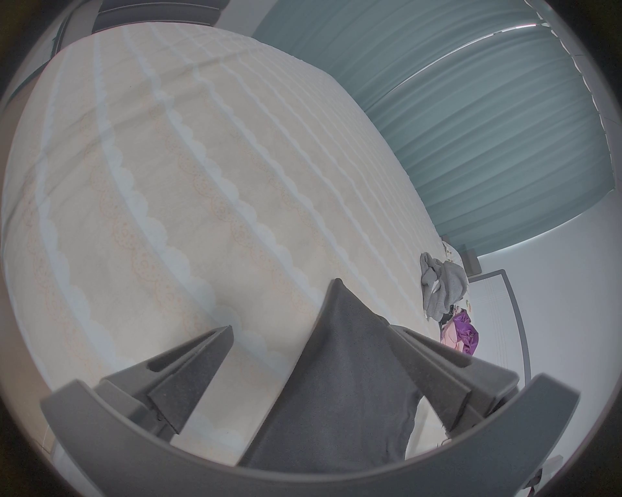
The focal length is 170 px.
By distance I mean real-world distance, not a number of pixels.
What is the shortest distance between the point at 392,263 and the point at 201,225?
1.083ft

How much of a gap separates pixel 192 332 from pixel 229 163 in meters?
0.159

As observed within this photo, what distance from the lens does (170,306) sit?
0.294ft

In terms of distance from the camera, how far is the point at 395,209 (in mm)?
462

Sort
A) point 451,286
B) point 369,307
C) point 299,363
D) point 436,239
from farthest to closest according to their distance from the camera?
point 436,239, point 451,286, point 369,307, point 299,363

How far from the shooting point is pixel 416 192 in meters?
0.955

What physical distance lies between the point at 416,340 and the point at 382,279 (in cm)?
22.2

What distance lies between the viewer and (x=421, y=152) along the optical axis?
1.069m

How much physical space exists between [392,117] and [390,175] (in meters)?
0.931

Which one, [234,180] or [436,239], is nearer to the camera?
[234,180]

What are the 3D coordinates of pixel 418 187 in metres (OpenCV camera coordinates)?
(0.934, -0.524, 1.238)

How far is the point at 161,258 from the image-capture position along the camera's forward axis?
3.72 inches

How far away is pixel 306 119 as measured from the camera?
0.297 m

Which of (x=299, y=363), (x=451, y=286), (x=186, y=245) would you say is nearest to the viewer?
(x=186, y=245)

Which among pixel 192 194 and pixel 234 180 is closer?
pixel 192 194

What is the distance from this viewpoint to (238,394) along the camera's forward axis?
9.5 centimetres

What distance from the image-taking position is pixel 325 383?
12.2 cm

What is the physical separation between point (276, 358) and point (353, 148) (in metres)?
0.484

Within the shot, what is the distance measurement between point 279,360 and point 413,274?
401mm

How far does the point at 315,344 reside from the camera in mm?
150

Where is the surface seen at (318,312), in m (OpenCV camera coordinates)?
(0.009, 0.067, 0.169)

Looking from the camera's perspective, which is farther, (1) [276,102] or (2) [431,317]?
(2) [431,317]

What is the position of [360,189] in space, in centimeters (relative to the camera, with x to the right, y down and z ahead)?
(10.6, -12.3, 33.1)
